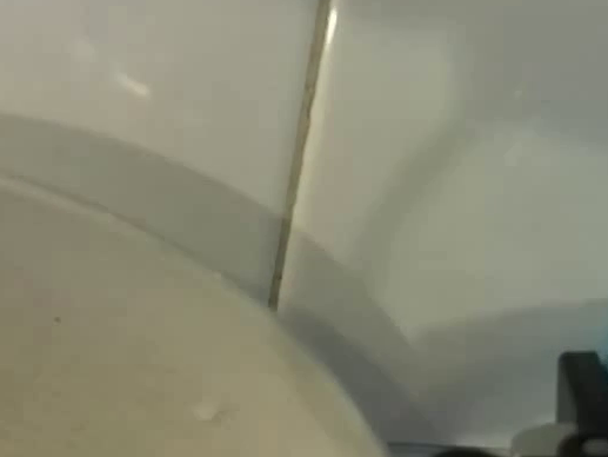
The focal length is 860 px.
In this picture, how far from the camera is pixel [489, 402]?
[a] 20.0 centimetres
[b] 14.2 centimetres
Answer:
[a] 20.0 centimetres
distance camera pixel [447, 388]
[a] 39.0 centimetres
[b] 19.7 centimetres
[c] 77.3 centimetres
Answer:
[b] 19.7 centimetres
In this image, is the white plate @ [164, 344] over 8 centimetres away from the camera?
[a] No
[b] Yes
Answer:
[b] Yes
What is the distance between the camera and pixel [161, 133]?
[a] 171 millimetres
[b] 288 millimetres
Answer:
[a] 171 millimetres
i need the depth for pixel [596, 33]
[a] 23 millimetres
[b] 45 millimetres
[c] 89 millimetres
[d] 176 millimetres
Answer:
[d] 176 millimetres
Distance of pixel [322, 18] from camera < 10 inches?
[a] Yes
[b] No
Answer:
[a] Yes
